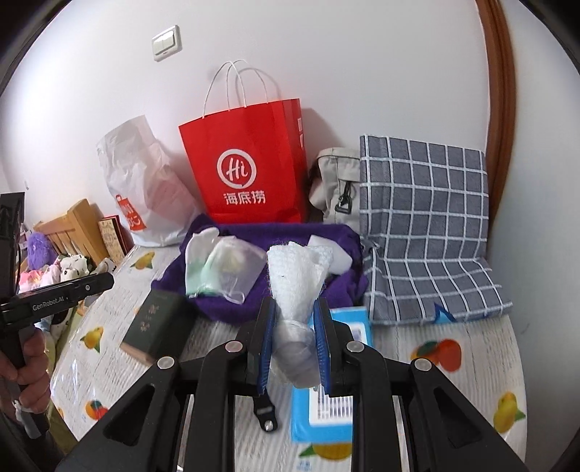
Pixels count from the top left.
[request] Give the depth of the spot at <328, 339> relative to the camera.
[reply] About 7.9 cm from the camera.
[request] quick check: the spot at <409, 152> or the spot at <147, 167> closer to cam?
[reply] That would be the spot at <409, 152>.
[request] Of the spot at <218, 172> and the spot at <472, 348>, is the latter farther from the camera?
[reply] no
